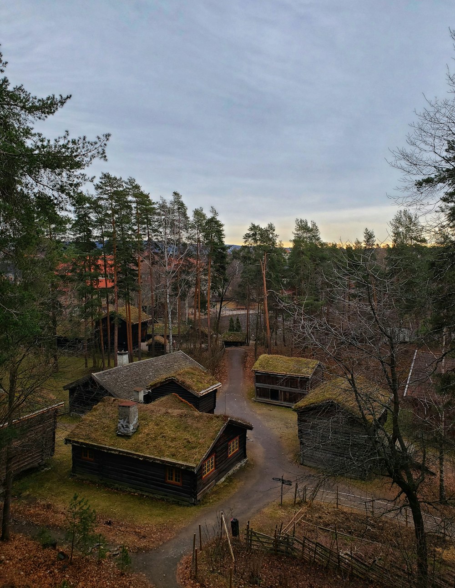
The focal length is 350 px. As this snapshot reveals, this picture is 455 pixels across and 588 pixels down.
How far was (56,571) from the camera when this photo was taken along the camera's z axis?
10.7 meters

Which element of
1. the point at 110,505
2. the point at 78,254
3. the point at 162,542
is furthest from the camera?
the point at 78,254

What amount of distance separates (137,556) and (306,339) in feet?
31.5

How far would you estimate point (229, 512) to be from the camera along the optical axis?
15305mm

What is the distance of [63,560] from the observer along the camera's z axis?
37.4 ft

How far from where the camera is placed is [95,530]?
43.8ft

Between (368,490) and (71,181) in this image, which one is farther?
(368,490)

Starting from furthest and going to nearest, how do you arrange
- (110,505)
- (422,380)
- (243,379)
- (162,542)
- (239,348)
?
(239,348) > (243,379) > (110,505) > (162,542) > (422,380)

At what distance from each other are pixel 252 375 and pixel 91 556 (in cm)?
2821

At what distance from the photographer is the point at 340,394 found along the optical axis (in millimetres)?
10672

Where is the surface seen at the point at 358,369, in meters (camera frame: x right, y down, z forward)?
(4.66, 2.68, 12.54)

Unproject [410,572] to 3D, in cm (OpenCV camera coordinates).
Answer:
(493, 749, 950)

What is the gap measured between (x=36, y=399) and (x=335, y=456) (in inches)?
625

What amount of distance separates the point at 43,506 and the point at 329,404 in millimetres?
14257

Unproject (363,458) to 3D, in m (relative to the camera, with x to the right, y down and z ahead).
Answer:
(3.71, 4.50, 9.64)

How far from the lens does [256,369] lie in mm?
32094

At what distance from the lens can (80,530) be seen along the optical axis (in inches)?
461

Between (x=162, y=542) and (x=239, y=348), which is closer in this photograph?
(x=162, y=542)

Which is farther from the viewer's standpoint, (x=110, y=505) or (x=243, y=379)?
(x=243, y=379)

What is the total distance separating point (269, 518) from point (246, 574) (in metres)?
4.03

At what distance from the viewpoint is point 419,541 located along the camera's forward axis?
9352 millimetres

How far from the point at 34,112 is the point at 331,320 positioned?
13522 mm

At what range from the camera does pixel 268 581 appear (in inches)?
428
